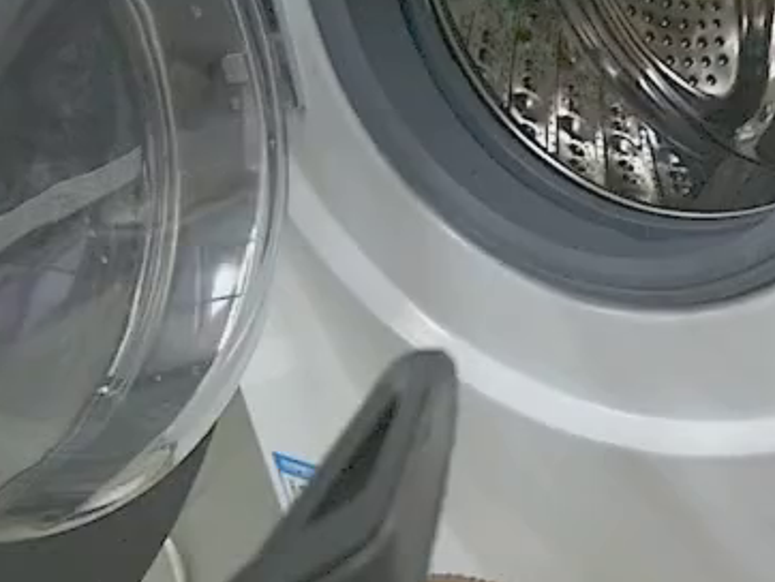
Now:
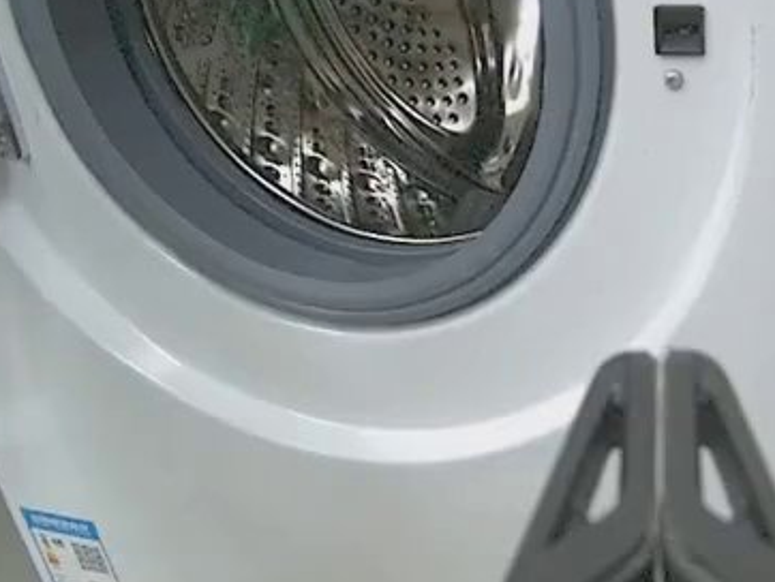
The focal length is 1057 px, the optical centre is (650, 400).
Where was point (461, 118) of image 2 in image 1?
[720, 81]
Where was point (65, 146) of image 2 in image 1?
[340, 97]
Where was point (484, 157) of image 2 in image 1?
[741, 123]
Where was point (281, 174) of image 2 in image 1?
[537, 132]
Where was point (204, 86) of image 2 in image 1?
[468, 39]
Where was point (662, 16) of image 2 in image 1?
out of view
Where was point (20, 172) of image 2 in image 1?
[295, 122]
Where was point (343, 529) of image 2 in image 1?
[588, 515]
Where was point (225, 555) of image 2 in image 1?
[465, 525]
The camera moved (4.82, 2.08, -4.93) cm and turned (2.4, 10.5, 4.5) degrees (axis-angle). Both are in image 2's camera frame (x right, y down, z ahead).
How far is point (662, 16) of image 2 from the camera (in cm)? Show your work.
Match in image 1: out of view, so can't triangulate
Estimated depth ~ 46.6 cm
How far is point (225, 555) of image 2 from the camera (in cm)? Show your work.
Match in image 1: (465, 525)
Lens distortion: small
Without the rotation = (465, 525) rotated by (-2.4, -10.5, -4.5) degrees = (268, 601)
Disparity in y = 601 - 555 = 46 px
Pixels from centre = 601 - 400 = 201 px
Depth = (focal length * move down - pixels from centre * move ahead) / disparity = (1057 * 2.08 - 201 * (-4.93)) / 46 = (2198.56 - (-990.93)) / 46 = 3189.49 / 46 = 69.3 cm
